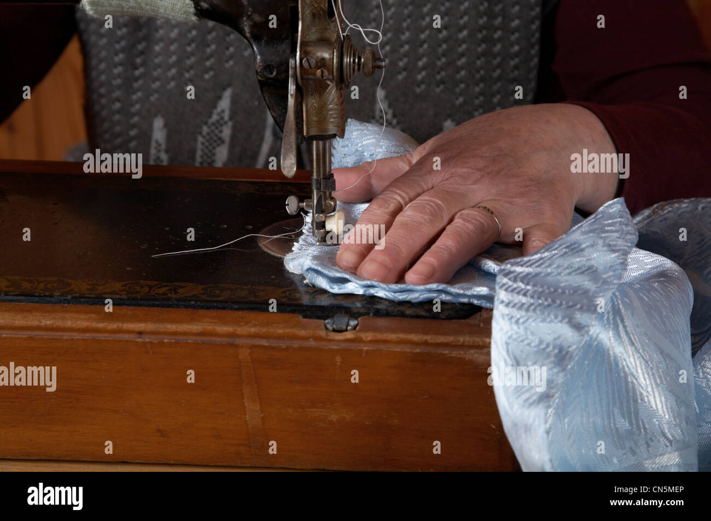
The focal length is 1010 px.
Prompt: How long is the metal lever physically?
Response: approx. 2.8 inches

